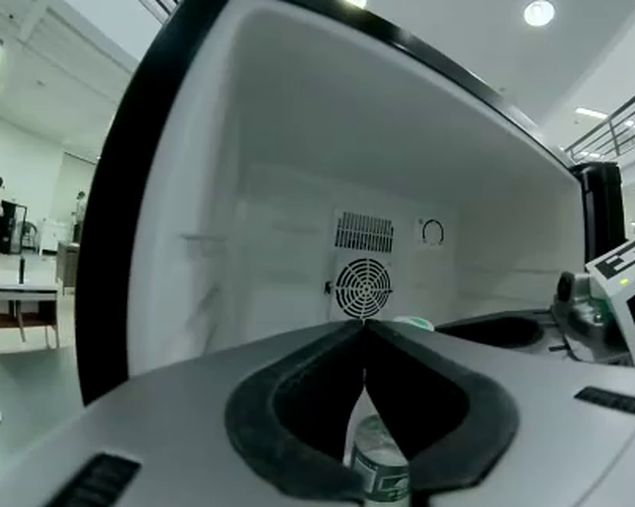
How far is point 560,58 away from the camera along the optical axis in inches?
77.95

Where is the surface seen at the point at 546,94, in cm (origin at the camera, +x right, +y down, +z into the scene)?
(482.1, -320.0, 287.7)

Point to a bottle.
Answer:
(381,462)

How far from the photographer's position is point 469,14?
2.099m

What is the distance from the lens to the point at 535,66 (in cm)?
241.7

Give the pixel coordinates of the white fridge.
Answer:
[264,207]

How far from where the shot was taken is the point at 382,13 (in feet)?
8.562

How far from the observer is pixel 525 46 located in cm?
214.2

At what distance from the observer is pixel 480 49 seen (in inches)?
103.70

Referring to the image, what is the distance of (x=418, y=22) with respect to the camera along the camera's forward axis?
2584mm

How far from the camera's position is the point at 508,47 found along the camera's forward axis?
7.689 feet

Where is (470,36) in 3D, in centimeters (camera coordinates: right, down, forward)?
(256.2, -369.2, 247.5)
